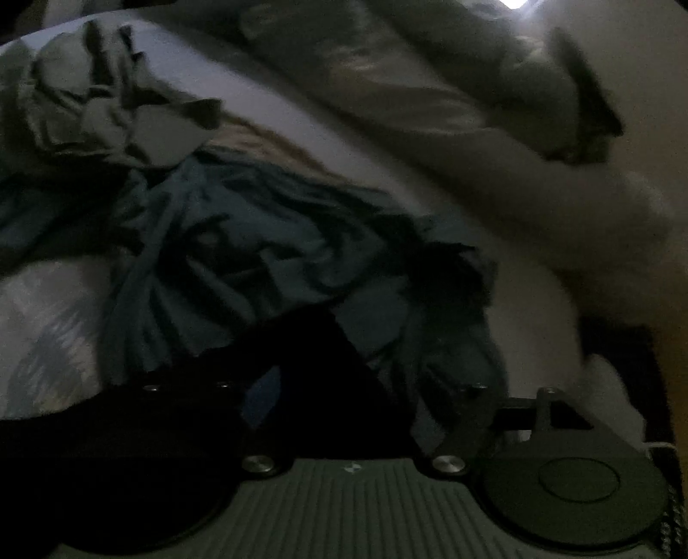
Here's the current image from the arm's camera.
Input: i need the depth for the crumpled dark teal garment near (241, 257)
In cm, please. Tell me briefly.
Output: Estimated at 21.2 cm.
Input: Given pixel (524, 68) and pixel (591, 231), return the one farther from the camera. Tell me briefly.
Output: I think pixel (591, 231).
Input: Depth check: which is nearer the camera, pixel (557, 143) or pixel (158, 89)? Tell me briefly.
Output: Pixel (158, 89), it seems.
